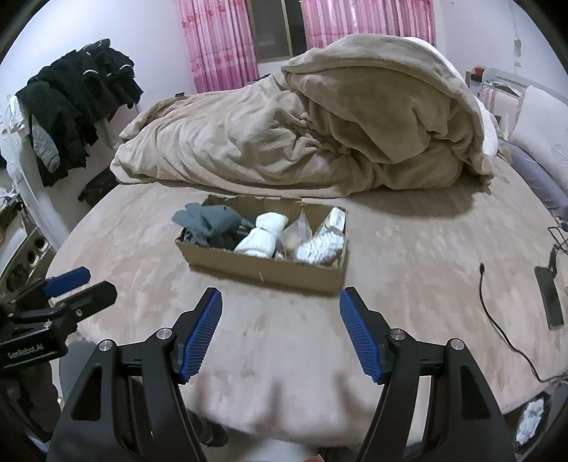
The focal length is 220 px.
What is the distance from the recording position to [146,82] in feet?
5.454

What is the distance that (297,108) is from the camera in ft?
1.399

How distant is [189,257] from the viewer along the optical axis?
1.114ft

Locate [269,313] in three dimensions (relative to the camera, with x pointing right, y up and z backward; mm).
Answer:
(-15, -111, -291)

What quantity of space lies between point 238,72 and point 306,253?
111.82 inches

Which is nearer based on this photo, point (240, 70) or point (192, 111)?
point (192, 111)

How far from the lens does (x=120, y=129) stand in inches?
53.76

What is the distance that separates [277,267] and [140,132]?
2.523ft

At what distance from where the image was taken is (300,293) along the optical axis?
12.14 inches

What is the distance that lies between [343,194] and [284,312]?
0.293 m

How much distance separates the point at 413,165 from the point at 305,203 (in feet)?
0.942

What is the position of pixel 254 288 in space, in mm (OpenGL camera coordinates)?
(-40, -82, -322)

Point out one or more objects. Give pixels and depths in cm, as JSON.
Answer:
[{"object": "cardboard box", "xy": [263, 272], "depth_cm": 30.3}]

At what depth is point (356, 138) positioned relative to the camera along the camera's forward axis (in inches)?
15.57

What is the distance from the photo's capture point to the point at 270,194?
1.607 feet

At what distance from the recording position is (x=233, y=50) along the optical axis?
1.955m

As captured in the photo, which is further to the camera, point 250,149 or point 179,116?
point 179,116

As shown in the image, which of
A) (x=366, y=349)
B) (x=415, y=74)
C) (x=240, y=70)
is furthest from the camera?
(x=240, y=70)
